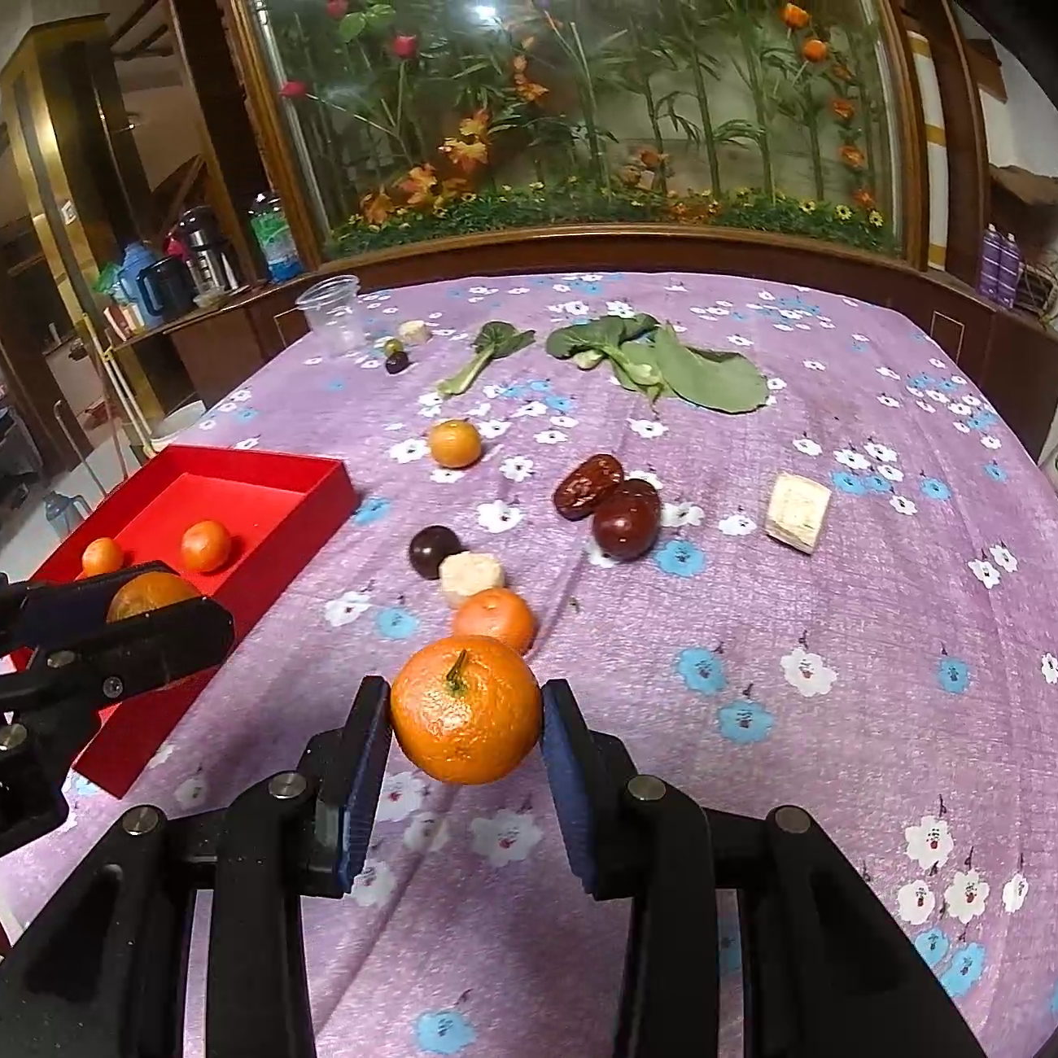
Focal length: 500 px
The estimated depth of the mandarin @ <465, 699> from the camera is 10.3 cm.
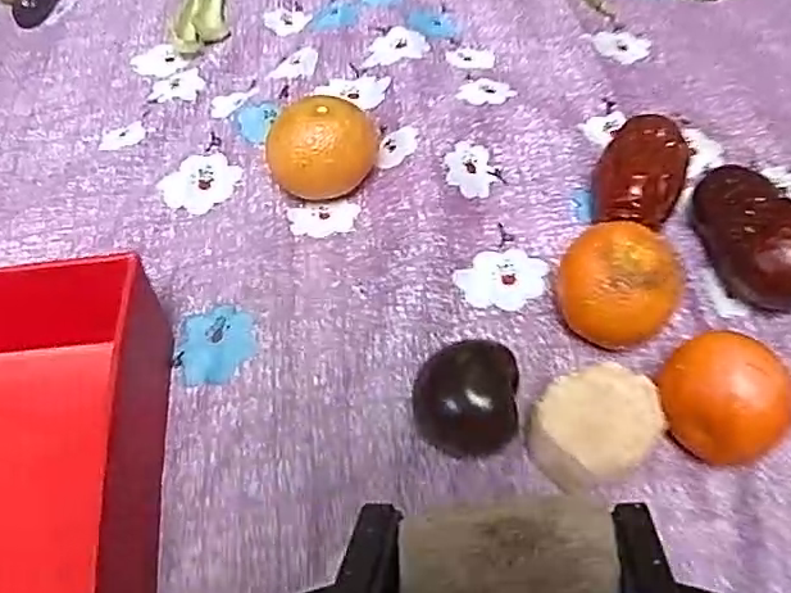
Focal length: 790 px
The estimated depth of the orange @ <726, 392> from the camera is 17.2 cm.
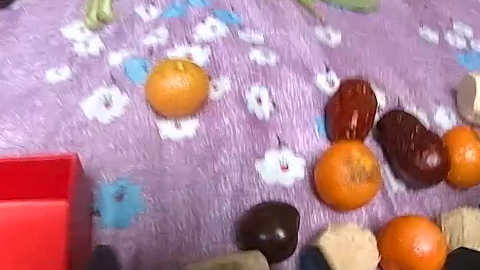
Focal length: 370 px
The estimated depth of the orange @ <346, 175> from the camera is 15.8 cm.
